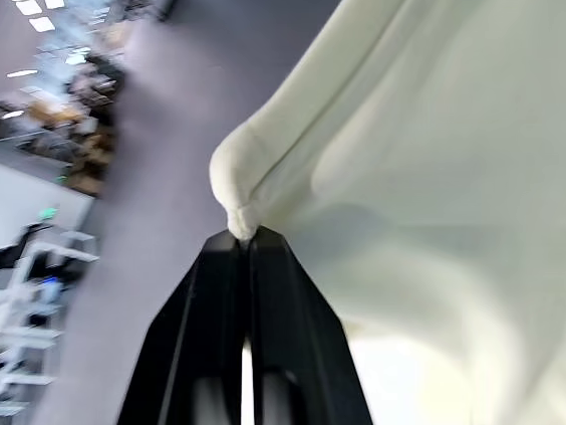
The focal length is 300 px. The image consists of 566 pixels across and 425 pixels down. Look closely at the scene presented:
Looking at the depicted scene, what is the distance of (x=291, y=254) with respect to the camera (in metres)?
0.073

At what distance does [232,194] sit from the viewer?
0.078 m

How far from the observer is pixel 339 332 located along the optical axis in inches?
2.41

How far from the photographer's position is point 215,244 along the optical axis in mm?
74

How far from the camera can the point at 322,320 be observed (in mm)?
62

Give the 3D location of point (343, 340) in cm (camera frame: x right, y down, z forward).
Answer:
(1.2, 2.6, 6.0)

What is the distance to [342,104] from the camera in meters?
0.094

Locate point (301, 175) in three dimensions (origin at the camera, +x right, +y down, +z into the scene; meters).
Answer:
(0.005, -0.011, 0.091)

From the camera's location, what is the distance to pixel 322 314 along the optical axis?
0.063 m

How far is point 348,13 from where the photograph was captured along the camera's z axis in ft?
0.286

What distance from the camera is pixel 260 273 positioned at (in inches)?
2.69
